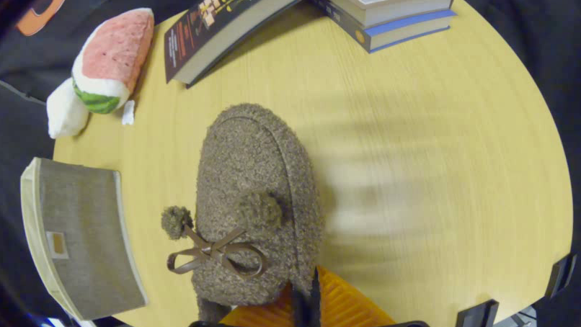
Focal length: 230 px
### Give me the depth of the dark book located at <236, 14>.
23.0cm.

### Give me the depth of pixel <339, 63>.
26.6cm.

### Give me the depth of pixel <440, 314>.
16.2cm.

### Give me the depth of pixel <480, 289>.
15.5cm.

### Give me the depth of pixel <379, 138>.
23.3cm.

